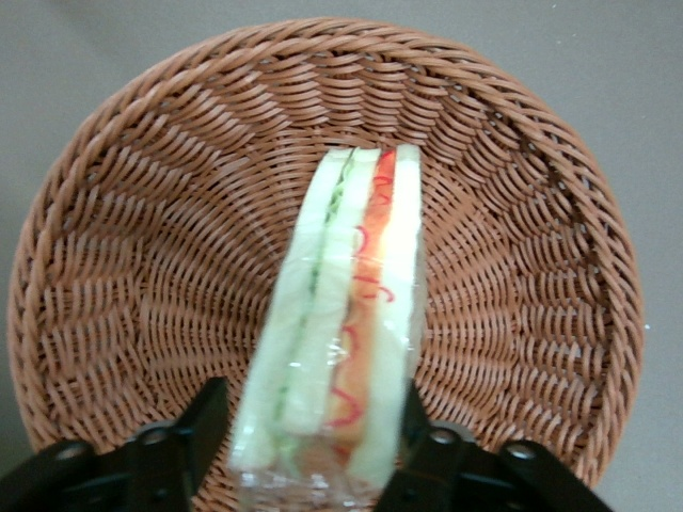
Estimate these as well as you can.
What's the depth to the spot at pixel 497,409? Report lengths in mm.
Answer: Maybe 239 millimeters.
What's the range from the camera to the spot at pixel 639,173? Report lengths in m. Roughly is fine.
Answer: The camera is 0.24 meters from the spot at pixel 639,173.
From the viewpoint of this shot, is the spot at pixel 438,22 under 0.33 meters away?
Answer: yes
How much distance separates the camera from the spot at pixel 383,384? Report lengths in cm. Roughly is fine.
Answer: Around 13 centimeters.
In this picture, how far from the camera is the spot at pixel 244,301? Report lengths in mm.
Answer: It's about 230 millimeters away.
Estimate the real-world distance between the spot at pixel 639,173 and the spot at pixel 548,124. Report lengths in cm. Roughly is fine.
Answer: Straight line: 10 centimeters.
